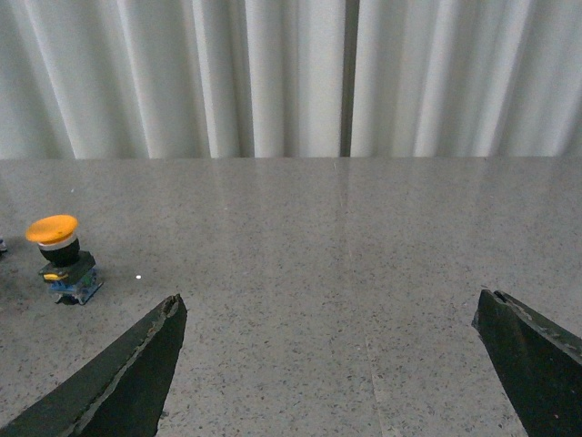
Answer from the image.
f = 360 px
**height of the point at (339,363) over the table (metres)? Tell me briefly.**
It's 0.000 metres up.

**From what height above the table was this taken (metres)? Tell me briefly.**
It's 0.230 metres up.

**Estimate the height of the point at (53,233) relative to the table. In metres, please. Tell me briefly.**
Its height is 0.075 metres.

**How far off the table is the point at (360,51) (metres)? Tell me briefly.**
Its height is 0.175 metres.

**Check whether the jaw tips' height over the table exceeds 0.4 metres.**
no

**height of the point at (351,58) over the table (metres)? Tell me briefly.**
Its height is 0.162 metres.

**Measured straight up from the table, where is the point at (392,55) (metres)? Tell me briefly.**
Its height is 0.166 metres.

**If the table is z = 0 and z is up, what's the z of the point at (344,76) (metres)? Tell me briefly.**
It's 0.133 metres up.

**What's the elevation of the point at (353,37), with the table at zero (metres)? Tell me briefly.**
Its height is 0.194 metres.

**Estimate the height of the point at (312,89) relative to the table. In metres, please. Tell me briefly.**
Its height is 0.112 metres.

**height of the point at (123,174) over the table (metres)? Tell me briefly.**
It's 0.000 metres up.

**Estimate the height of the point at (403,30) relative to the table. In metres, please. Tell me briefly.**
Its height is 0.204 metres.

